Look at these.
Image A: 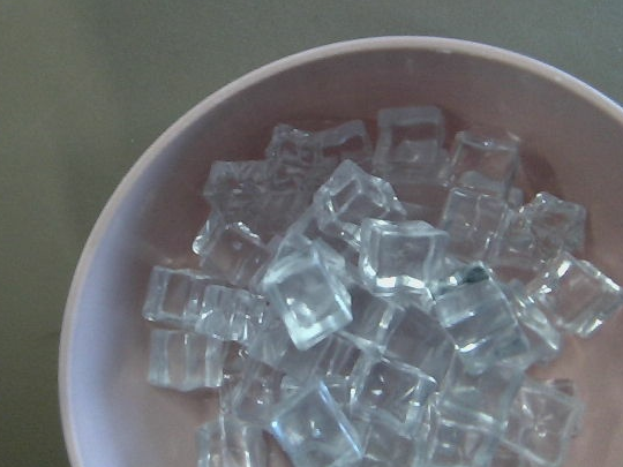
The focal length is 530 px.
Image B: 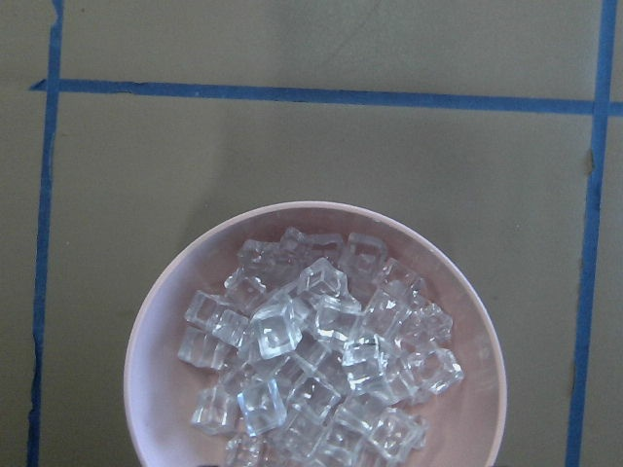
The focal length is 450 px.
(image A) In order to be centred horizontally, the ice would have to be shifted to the right.
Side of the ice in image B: left.
